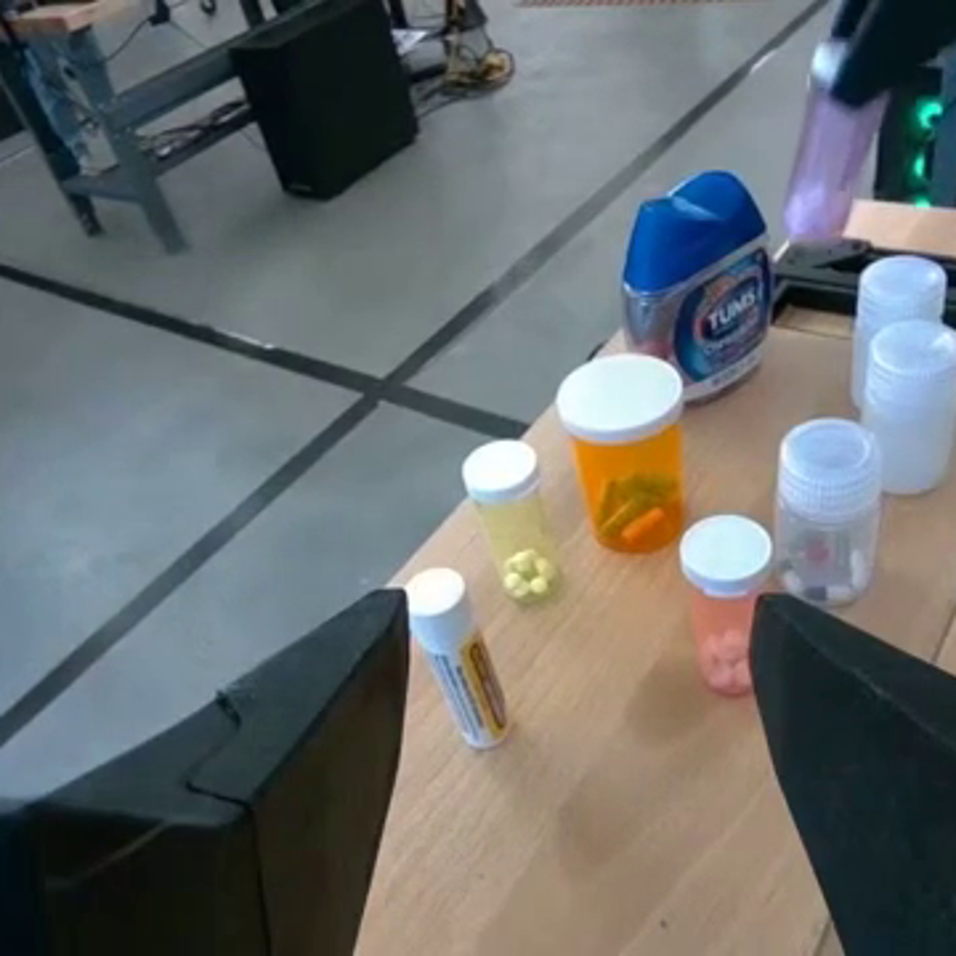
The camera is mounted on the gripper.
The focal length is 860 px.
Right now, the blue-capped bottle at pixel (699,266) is 0.28m from the gripper tips.
